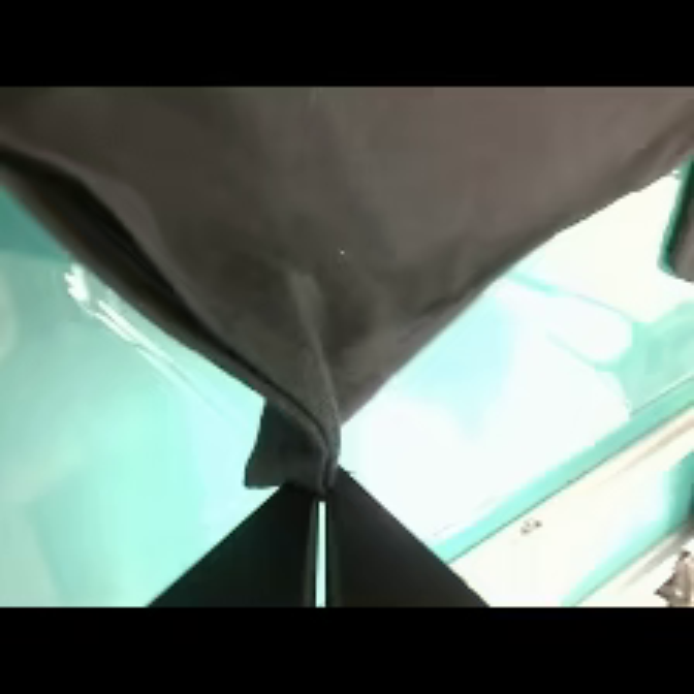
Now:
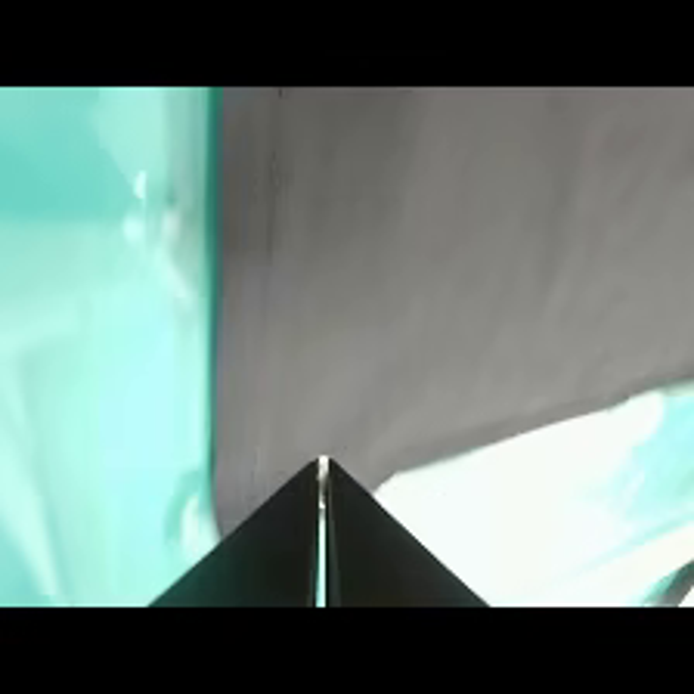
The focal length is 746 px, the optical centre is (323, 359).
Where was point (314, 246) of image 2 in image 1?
out of view
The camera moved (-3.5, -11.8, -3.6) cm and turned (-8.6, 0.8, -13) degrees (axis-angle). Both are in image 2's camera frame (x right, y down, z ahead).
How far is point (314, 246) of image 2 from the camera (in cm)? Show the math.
In image 1: out of view, so can't triangulate
Depth by eye: about 21.7 cm
